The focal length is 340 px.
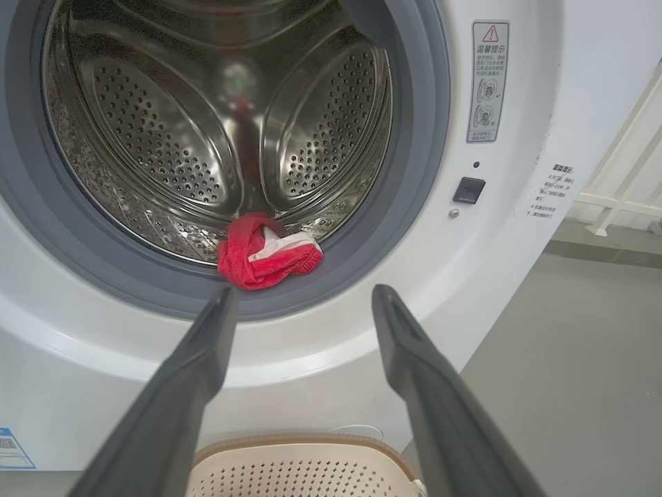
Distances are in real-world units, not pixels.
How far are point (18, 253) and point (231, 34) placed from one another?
404 millimetres

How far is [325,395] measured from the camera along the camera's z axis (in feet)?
1.28

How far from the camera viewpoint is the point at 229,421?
38.7 centimetres

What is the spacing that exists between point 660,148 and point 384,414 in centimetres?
160.5

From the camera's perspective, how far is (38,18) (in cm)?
18.4

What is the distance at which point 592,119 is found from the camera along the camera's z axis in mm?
254

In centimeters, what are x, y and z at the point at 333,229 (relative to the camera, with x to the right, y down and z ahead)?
(0.3, -1.9, 35.2)

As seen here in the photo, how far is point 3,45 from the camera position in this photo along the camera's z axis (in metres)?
0.17

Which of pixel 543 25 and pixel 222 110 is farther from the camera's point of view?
pixel 222 110

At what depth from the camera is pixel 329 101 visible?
0.53 m

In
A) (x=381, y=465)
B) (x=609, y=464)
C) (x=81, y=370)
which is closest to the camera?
(x=81, y=370)

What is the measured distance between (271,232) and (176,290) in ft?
0.37

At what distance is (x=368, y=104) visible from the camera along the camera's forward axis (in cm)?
54.6

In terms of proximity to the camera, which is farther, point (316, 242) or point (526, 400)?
point (526, 400)

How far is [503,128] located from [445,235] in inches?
3.85

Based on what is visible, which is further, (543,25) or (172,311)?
(172,311)

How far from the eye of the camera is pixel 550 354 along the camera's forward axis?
83.8 cm

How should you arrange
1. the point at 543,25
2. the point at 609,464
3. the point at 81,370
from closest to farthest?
1. the point at 543,25
2. the point at 81,370
3. the point at 609,464

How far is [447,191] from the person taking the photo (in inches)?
11.31

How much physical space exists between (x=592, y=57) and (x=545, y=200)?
0.354 ft

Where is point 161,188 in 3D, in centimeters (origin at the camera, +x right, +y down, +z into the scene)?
(-29.7, -10.6, 57.1)

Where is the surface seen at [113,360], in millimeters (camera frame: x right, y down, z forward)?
(-209, 109, 310)

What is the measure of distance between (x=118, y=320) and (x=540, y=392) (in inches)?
31.60
